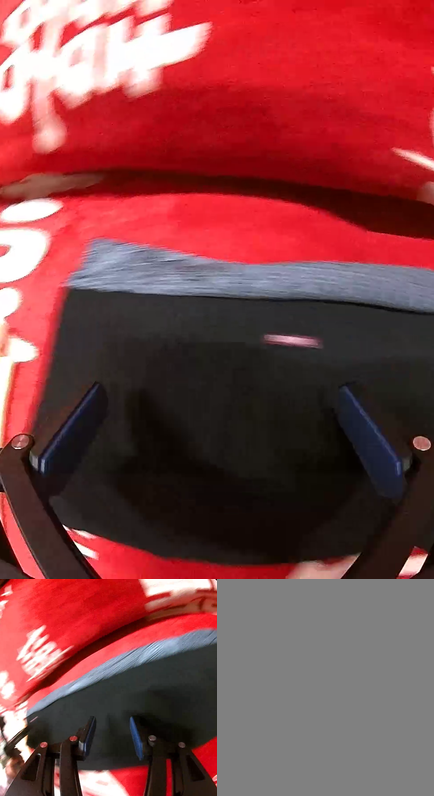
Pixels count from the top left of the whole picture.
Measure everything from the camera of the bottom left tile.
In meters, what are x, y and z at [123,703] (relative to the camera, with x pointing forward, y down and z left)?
(0.169, 0.027, -0.025)

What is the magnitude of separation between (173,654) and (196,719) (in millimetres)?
114

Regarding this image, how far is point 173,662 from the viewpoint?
0.476 feet

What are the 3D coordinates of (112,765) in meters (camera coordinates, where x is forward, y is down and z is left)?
(0.144, 0.139, -0.006)

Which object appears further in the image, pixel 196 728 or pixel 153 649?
pixel 153 649

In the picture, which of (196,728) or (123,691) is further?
(123,691)

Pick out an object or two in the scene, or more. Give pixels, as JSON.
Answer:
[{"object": "grey band", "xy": [131, 657]}, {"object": "red cloth", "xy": [64, 612]}]

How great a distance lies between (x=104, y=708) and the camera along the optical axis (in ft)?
0.603

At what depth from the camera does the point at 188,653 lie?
0.133 meters

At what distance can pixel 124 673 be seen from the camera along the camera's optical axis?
185 mm

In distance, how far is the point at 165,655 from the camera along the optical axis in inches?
6.02

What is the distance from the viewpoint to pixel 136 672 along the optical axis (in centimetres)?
17.4

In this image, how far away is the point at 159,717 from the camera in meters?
0.136

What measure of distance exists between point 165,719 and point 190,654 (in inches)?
4.83

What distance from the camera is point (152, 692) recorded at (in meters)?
0.152

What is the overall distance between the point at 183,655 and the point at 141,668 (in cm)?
8.3

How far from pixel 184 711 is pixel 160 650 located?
0.109 m
